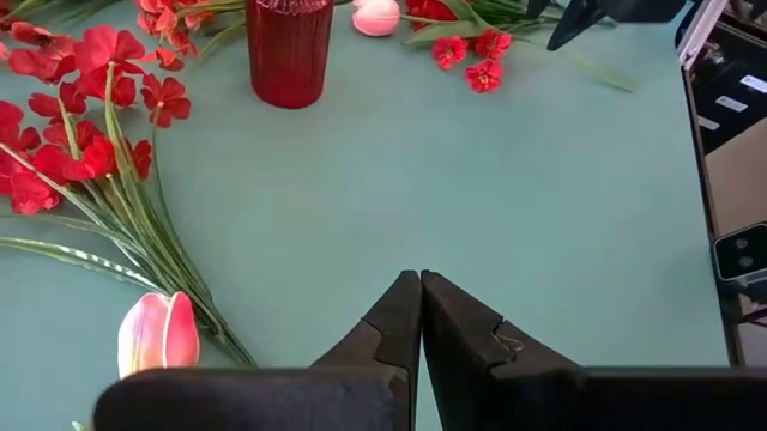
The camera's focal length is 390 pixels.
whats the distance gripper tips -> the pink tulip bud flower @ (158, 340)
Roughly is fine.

Distance is 15 centimeters.

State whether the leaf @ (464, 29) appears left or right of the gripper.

Right, I think.

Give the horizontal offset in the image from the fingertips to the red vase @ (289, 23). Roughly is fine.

From here, 7 centimeters to the left.

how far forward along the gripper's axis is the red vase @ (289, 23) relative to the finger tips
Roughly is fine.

18 centimeters.

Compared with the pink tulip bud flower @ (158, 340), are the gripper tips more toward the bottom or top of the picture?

The gripper tips are closer to the top edge than the pink tulip bud flower @ (158, 340).

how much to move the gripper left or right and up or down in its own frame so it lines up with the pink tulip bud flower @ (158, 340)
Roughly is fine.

Go 12 centimeters to the left and 6 centimeters down.

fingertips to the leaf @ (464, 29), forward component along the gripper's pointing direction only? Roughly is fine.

The leaf @ (464, 29): 34 centimeters.

